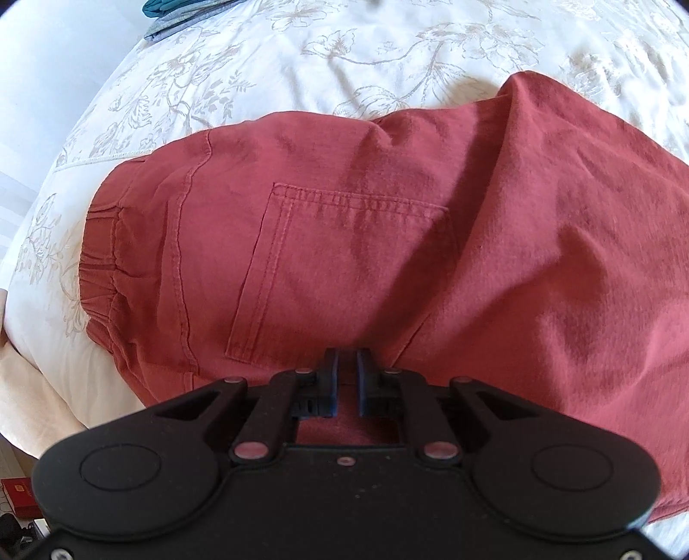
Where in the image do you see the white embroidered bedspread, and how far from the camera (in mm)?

(258,64), 224 mm

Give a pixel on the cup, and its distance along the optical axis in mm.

Not found.

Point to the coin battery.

Not in view.

